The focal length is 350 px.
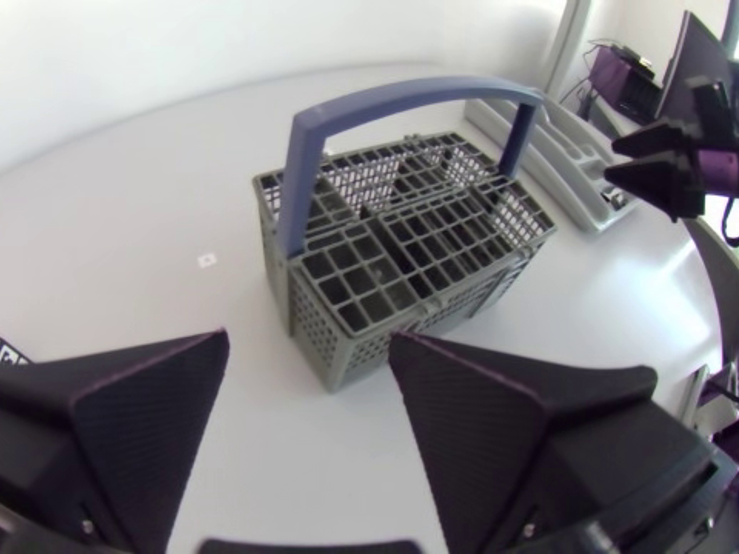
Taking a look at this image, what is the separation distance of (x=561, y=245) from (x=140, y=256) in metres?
0.536

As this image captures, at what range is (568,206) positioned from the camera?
1.568ft

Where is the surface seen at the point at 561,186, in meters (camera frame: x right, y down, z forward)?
(0.304, -0.130, 0.473)

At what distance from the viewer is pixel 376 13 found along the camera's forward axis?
0.602m

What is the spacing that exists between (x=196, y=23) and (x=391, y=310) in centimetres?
57.7

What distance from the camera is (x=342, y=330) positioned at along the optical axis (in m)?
0.186

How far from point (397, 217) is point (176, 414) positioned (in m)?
0.205

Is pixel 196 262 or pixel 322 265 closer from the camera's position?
pixel 322 265

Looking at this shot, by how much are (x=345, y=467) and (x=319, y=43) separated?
0.719 meters

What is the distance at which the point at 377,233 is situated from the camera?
9.35 inches

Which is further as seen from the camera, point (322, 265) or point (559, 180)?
point (559, 180)

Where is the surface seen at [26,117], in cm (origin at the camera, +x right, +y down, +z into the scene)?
(-56.2, -26.3, 32.2)

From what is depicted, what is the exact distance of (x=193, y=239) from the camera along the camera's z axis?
0.344 m

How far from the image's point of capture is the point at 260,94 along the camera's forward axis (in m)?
0.549

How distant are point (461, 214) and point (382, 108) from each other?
0.131m

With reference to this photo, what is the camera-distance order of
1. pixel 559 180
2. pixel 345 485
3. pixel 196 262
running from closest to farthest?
pixel 345 485 < pixel 196 262 < pixel 559 180

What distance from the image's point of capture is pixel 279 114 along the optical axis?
0.513 metres

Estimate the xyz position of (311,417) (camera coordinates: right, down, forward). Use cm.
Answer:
(-4.3, 11.6, 26.7)

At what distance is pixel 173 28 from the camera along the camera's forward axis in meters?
0.401

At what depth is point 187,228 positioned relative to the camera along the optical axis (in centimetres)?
34.9

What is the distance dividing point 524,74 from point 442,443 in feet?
4.642

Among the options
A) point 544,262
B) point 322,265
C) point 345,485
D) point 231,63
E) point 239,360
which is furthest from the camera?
point 231,63
